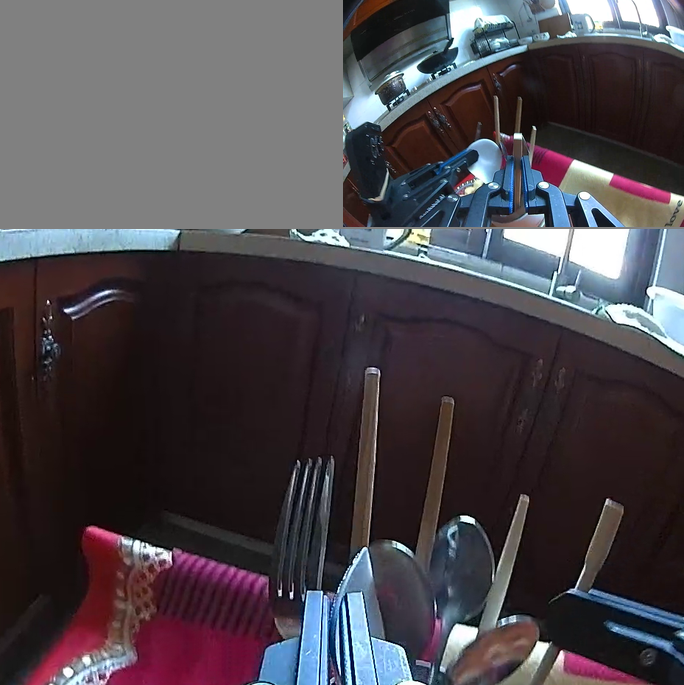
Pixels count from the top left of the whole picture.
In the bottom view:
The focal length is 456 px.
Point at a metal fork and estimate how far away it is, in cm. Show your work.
Position in the image: (303, 532)
Opposite edges: (275, 543), (326, 549)
Span in pixels = sqrt((326 - 275)**2 + (549 - 543)**2) = 51 px
Actual span ~ 1.7 cm
Distance = focal length * actual span / span in pixels = 456 * 1.7 / 51 = 15.2 cm
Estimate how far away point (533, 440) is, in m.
0.86
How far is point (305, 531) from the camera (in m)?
0.15
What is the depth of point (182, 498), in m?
1.15
